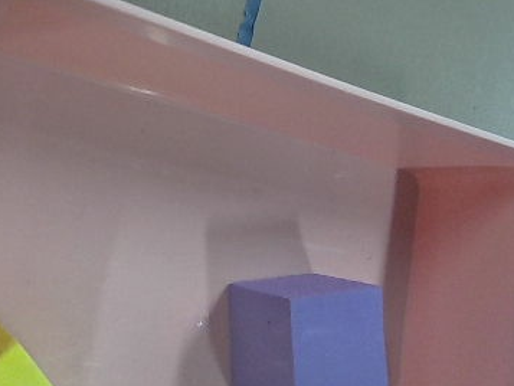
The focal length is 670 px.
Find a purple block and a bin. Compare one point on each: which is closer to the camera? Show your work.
Purple block: pixel (305, 344), depth ≈ 32.7 cm
Bin: pixel (257, 58), depth ≈ 28.2 cm
Comparison: 28.2 < 32.7
Closer: bin
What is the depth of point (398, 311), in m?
0.438
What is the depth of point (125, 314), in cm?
34.5
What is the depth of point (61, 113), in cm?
34.0
